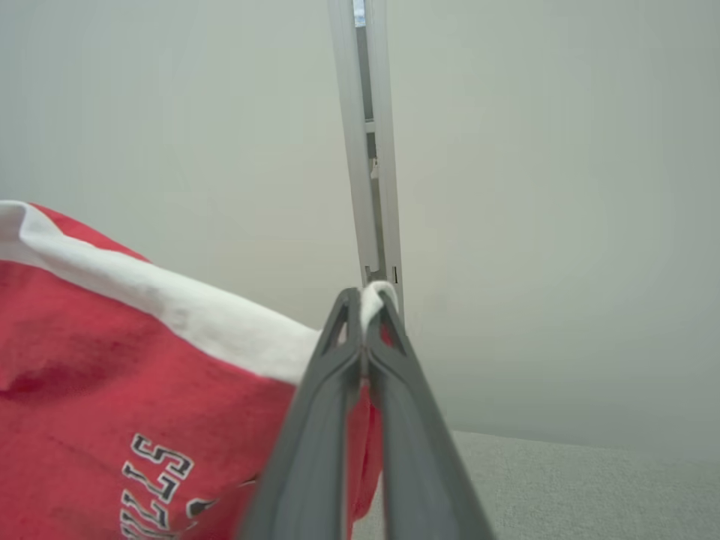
Report the depth value at pixel (x=457, y=96). 57.2 centimetres
Not the pixel distance, the real one: how far is pixel (x=325, y=59) from pixel (x=199, y=229)? 44.1 centimetres
Pixel (x=692, y=259) vs pixel (x=199, y=229): is the first one farther from the camera? Return a boolean. false
Assess if pixel (x=571, y=145) is at a larger distance from the camera than pixel (x=310, y=199). Return a boolean. false
Find the distance between pixel (x=325, y=59) and the camera. 60.2 centimetres
Is pixel (x=412, y=88) more than 28 centimetres from where the picture was taken? Return a boolean. true
